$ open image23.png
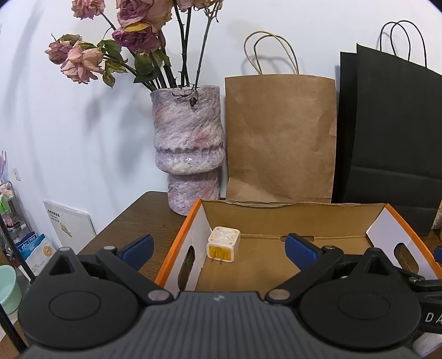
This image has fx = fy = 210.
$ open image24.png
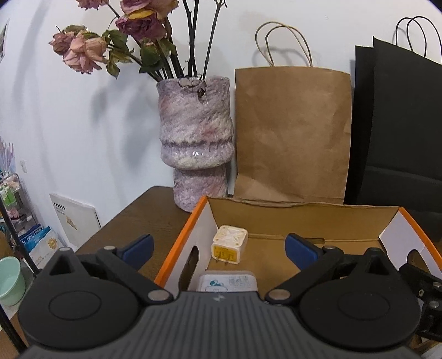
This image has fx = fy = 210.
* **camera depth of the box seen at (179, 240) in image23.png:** 0.225 m
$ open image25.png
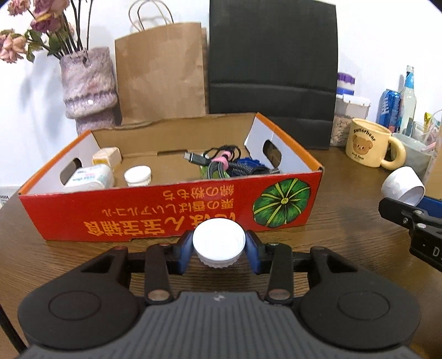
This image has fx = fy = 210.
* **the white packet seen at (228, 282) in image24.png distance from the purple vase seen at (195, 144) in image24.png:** 0.207 m
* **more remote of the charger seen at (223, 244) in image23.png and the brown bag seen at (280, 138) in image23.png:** The brown bag
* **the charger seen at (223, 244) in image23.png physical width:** 0.042 m
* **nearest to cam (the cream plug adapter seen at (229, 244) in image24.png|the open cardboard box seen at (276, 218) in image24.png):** The cream plug adapter
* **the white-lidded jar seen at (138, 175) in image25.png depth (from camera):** 0.281 m
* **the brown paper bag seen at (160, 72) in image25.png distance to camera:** 0.369 m
